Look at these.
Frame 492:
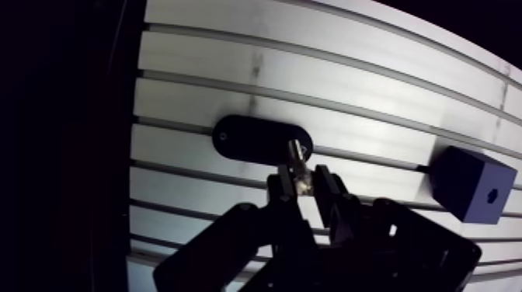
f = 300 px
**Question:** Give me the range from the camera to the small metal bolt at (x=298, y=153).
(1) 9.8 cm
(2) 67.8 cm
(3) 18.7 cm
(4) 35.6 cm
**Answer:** (3)

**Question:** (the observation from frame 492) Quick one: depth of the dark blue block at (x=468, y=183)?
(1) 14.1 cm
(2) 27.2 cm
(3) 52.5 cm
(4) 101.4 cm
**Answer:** (2)

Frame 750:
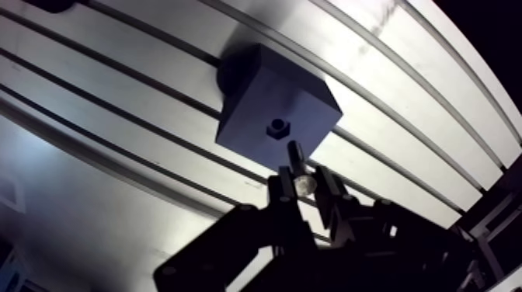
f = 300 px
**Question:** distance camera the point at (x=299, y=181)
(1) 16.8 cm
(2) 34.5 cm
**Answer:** (1)

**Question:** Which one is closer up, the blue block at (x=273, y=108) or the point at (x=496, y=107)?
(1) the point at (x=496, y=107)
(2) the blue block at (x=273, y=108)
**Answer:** (2)

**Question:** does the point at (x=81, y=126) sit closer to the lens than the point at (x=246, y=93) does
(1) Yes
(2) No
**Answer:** (2)

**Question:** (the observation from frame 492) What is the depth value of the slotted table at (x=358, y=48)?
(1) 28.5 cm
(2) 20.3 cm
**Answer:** (1)

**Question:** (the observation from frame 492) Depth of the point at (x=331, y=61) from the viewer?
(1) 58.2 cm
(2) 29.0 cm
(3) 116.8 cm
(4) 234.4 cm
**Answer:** (2)

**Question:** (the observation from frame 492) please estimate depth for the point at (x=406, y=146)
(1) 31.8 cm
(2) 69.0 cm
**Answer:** (1)

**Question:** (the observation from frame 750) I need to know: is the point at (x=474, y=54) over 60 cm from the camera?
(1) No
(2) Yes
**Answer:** (1)

